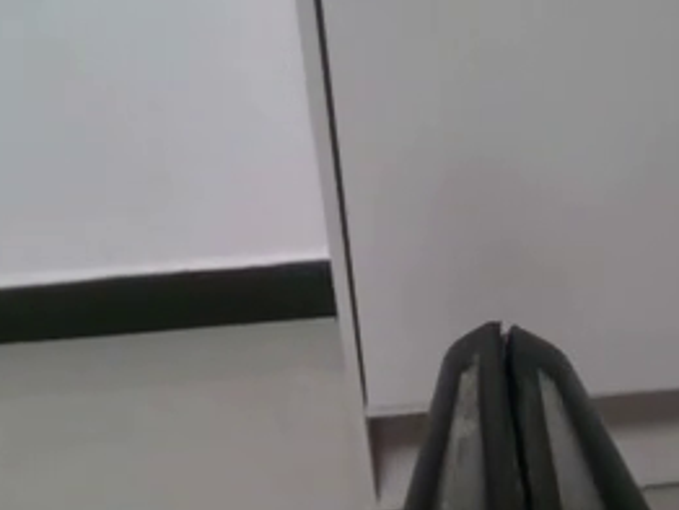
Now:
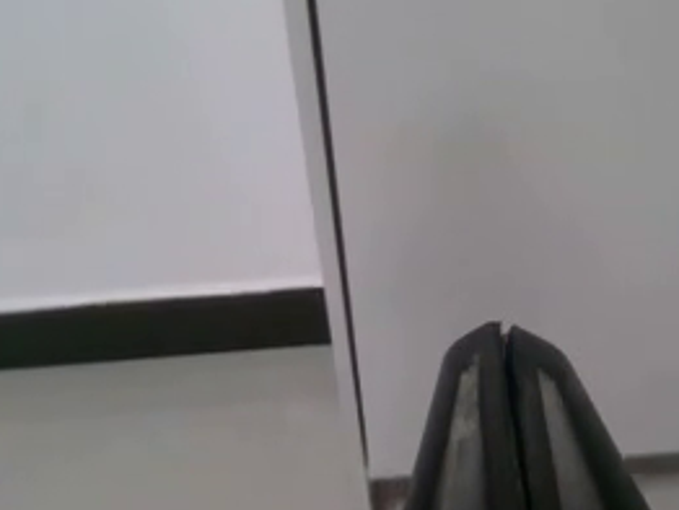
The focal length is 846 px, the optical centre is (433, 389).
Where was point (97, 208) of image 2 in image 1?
[116, 185]
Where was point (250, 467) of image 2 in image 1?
[257, 425]
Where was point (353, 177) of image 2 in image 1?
[354, 120]
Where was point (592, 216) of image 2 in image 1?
[562, 158]
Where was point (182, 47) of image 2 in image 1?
[197, 34]
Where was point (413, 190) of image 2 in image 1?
[405, 133]
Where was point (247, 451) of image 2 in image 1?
[255, 411]
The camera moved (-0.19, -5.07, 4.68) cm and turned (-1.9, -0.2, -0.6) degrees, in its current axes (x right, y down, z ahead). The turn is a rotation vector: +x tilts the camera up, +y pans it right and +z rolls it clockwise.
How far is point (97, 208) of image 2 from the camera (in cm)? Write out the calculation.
Match in image 1: (116, 185)
Lens distortion: small
With the camera's turn undone = (116, 185) rotated by (1.9, 0.2, 0.6) degrees = (119, 152)
Parallax in y = 152 − 208 = -56 px
Pixels from centre = 152 − 389 = -237 px
Depth = (focal length × move down − pixels from centre × move ahead) ÷ parallax = (846 × (-5.07) − (-237) × 4.68) ÷ (-56) = (-4289.22 − (-1109.16)) ÷ (-56) = -3180.06 ÷ (-56) = 56.8 cm
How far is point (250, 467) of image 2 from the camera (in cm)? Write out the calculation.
Match in image 1: (257, 425)
Lens distortion: small
With the camera's turn undone = (257, 425) rotated by (1.9, 0.2, 0.6) degrees = (260, 395)
Parallax in y = 395 − 467 = -72 px
Pixels from centre = 395 − 389 = 6 px
Depth = (focal length × move down − pixels from centre × move ahead) ÷ parallax = (846 × (-5.07) − 6 × 4.68) ÷ (-72) = (-4289.22 − 28.08) ÷ (-72) = -4317.3 ÷ (-72) = 60.0 cm
